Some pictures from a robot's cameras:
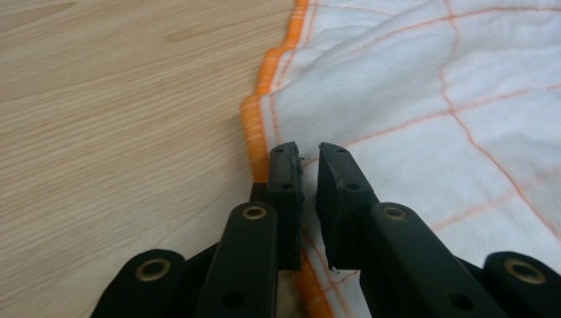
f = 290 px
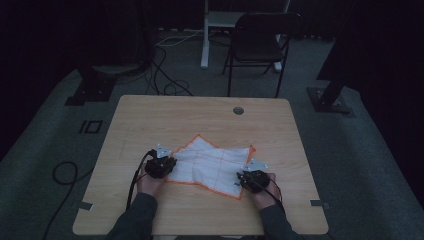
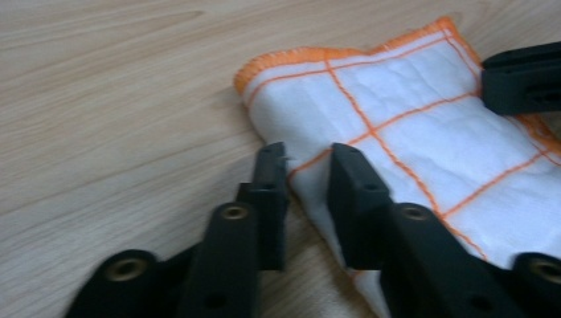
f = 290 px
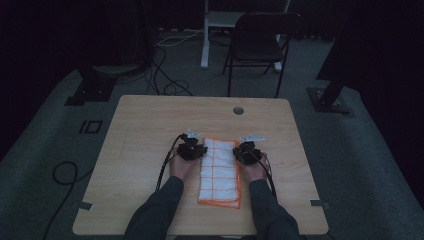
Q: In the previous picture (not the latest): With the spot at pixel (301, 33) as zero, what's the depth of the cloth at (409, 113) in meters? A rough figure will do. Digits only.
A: -0.04
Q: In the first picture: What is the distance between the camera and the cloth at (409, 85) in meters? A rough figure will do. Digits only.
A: 0.13
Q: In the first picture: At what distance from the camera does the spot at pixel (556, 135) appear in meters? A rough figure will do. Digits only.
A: 0.12
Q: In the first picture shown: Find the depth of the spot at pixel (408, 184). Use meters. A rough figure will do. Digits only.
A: 0.10
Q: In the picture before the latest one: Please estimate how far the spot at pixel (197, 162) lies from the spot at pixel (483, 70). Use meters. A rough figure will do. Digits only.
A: 0.15
